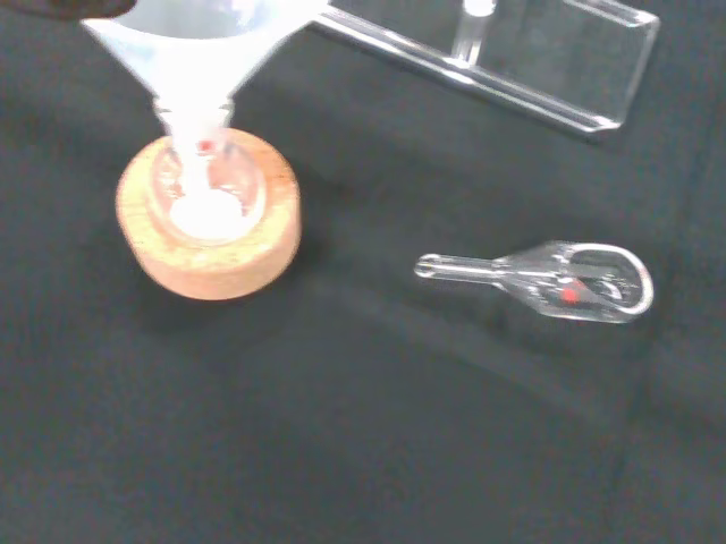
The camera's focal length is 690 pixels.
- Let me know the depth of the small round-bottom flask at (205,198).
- ~29.5 cm
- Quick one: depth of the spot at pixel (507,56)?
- ~40.5 cm
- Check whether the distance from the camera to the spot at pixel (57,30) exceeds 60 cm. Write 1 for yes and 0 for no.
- 0
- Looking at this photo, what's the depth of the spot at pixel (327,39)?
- ~40.0 cm
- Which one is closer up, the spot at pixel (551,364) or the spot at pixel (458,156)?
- The spot at pixel (551,364)
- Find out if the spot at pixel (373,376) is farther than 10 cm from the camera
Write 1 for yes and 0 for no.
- 1
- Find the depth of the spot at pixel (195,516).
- ~27.9 cm
